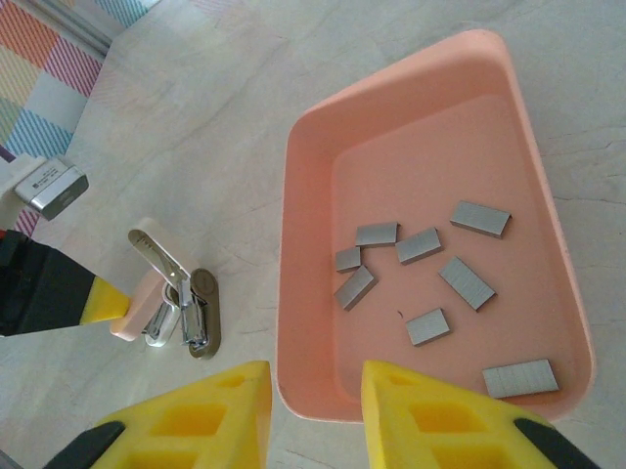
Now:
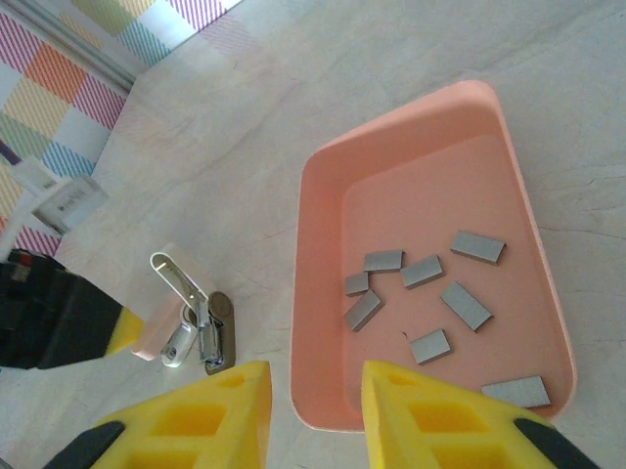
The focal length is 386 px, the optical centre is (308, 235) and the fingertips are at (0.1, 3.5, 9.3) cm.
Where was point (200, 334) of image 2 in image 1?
[183, 313]
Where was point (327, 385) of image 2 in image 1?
[316, 368]
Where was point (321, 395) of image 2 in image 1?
[310, 379]
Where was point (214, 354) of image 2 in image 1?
[198, 334]
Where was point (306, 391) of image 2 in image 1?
[293, 374]
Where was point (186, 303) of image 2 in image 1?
[167, 281]
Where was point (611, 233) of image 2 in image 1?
out of view
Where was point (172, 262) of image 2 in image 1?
[150, 238]
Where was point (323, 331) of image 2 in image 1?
[312, 311]
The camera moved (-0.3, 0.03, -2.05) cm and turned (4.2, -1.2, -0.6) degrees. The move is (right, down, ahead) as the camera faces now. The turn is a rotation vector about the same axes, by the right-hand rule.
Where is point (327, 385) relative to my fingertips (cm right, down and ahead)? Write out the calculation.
In image 1: (316, 368)
Lens distortion: small
Corrected for the turn = (316, 368) rotated by (-4.2, 1.2, 0.6) degrees = (323, 401)
Parallax in y = 401 - 385 = 16 px
Pixels from centre = 401 - 235 = 166 px
Depth = (focal length × move down - pixels from centre × move ahead) / parallax = (386 × 0.03 - 166 × (-2.05)) / 16 = (11.58 - (-340.3)) / 16 = 351.88 / 16 = 22.0 cm
Right of the camera = (x - centre x) × depth / focal length = (327 - 308) × 22.0 / 386 = 1.1 cm
Down from the camera = (y - centre y) × depth / focal length = (385 - 235) × 22.0 / 386 = 8.5 cm
From the fingertips = (right, down, depth) - fingertips = (1.1, 8.5, 22.0) - (0.1, 3.5, 9.3) = (1.0, 5.0, 12.7) cm
Between the fingers? no
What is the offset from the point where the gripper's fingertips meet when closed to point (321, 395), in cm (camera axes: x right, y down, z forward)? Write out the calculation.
In image 1: (310, 379)
Lens distortion: small
Corrected for the turn = (310, 379) rotated by (-4.2, 1.2, 0.6) degrees = (317, 412)
Parallax in y = 412 - 395 = 17 px
Pixels from centre = 412 - 235 = 177 px
Depth = (focal length × move down - pixels from centre × move ahead) / parallax = (386 × 0.03 - 177 × (-2.05)) / 17 = (11.58 - (-362.85)) / 17 = 374.43 / 17 = 22.0 cm
Right of the camera = (x - centre x) × depth / focal length = (321 - 308) × 22.0 / 386 = 0.7 cm
Down from the camera = (y - centre y) × depth / focal length = (395 - 235) × 22.0 / 386 = 9.1 cm
From the fingertips = (right, down, depth) - fingertips = (0.7, 9.1, 22.0) - (0.1, 3.5, 9.3) = (0.6, 5.6, 12.7) cm
Between the fingers? no
